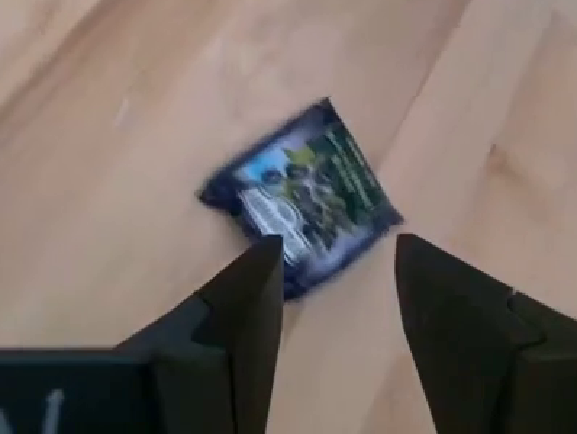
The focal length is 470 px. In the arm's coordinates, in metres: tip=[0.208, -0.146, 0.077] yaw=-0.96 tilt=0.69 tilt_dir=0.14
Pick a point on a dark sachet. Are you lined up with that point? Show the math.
Dark sachet: at (297, 189)
Going straight down, the gripper lands at: (251, 275)
Gap right in the picture ≈ 0.015 m
Gap up in the picture ≈ 0.034 m
Picture right, in the arm's axes = (cos(yaw), sin(yaw)) = (cos(-0.96), sin(-0.96)) = (0.574, -0.819)
Picture up, in the arm's axes = (-sin(yaw), cos(yaw)) = (0.819, 0.574)
Move = gap right × picture right + gap up × picture up = 0.015 × (0.574, -0.819) + 0.034 × (0.819, 0.574) = (0.036, 0.007) m
Target = tip + move = (0.208, -0.146) + (0.036, 0.007) = (0.244, -0.139) m
Distance to move = √(0.036² + 0.007²) = 0.037 m
Lined up (within 0.02 m)? 0.037 ≥ 0.02, so no
